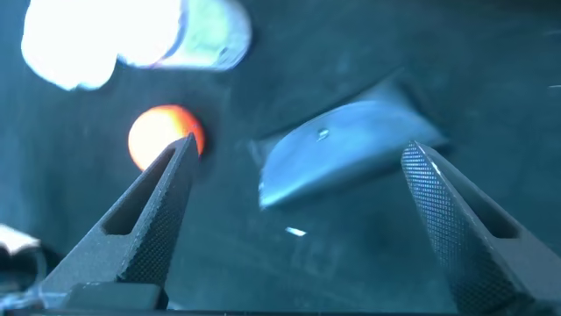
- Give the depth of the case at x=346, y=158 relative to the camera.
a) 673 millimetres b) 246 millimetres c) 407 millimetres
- b)
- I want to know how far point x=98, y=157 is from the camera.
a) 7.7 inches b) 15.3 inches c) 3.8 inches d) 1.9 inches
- b)
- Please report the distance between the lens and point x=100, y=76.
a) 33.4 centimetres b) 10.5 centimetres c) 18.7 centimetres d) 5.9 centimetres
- a)
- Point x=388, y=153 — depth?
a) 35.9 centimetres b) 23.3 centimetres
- b)
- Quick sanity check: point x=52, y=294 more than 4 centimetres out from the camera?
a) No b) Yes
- b)
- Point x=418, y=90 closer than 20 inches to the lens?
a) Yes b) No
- a)
